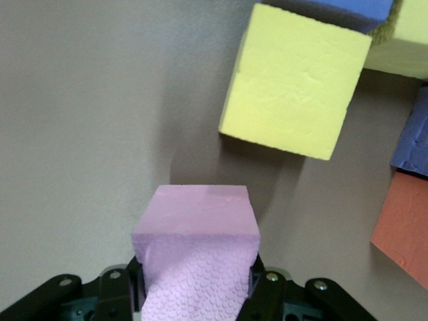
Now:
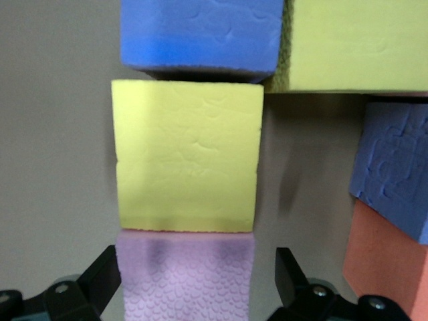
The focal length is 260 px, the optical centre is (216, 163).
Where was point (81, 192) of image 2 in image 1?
[155, 123]
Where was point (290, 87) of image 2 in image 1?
[394, 36]
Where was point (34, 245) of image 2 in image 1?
[97, 168]
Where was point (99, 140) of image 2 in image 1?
[184, 78]
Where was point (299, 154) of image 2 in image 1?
[354, 122]
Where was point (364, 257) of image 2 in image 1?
[399, 220]
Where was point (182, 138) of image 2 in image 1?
[297, 64]
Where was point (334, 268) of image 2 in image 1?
[363, 234]
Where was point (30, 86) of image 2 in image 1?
[135, 18]
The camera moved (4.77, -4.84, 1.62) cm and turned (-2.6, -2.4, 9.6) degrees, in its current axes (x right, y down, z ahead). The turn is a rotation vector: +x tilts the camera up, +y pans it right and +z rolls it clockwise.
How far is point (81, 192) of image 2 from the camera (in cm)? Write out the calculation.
Match in image 1: (155, 123)
Lens distortion: small
With the camera's turn undone = (155, 123) rotated by (2.6, 2.4, -9.6) degrees = (159, 121)
Parallax in x = 159 - 81 = 78 px
Pixels from centre = 159 - 216 = -57 px
Depth = (focal length * move right - pixels from centre * move ahead) / parallax = (260 * 4.77 - (-57) * 1.62) / 78 = (1240.2 - (-92.34)) / 78 = 1332.54 / 78 = 17.1 cm
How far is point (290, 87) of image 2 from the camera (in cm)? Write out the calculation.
Match in image 1: (394, 36)
Lens distortion: small
With the camera's turn undone = (394, 36) rotated by (2.6, 2.4, -9.6) degrees = (389, -14)
Parallax in y = -14 - 87 = -101 px
Pixels from centre = -14 - 163 = -177 px
Depth = (focal length * move down - pixels from centre * move ahead) / parallax = (260 * (-4.84) - (-177) * 1.62) / (-101) = (-1258.4 - (-286.74)) / (-101) = -971.66 / (-101) = 9.6 cm
